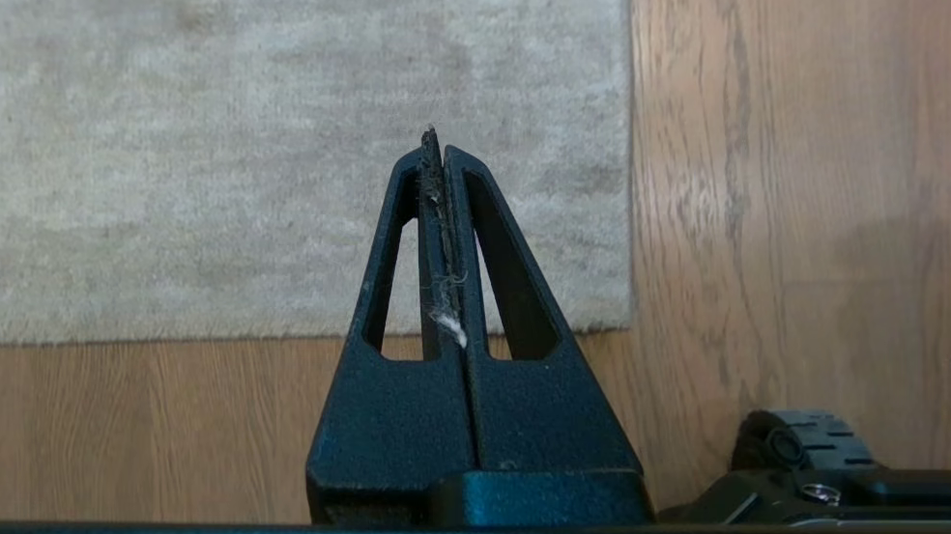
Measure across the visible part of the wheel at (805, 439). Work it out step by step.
True span: about 10.3 cm
Opposite edges: (736, 440), (860, 439)
Span in the image = sqrt((860 - 736)^2 + (440 - 439)^2) = 124 px
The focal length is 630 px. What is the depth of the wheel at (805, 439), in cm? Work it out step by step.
Distance from the camera = focal length * true span / span in the image = 630 * 10.3 / 124 = 52.3 cm
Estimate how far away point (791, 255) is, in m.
0.618
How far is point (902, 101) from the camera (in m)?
0.618
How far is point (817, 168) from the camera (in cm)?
62.0
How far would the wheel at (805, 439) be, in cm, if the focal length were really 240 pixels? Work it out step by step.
Distance from the camera = focal length * true span / span in the image = 240 * 10.3 / 124 = 19.9 cm
